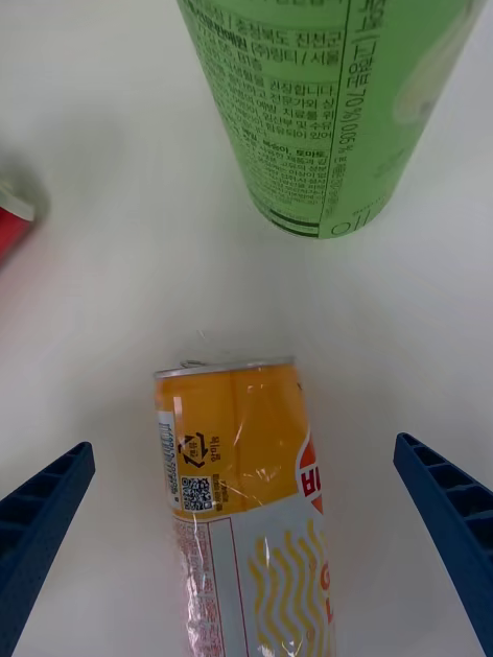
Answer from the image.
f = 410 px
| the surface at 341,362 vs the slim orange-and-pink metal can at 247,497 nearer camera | slim orange-and-pink metal can at 247,497 |
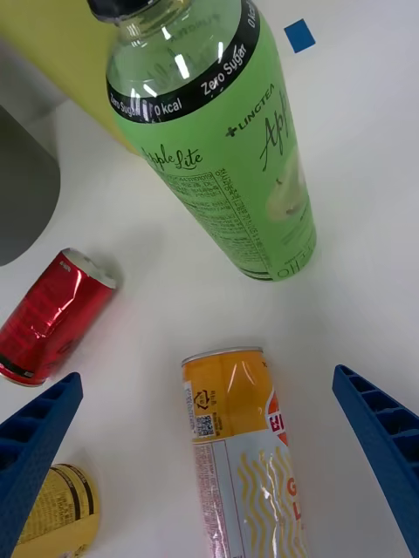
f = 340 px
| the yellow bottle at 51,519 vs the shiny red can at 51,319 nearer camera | yellow bottle |
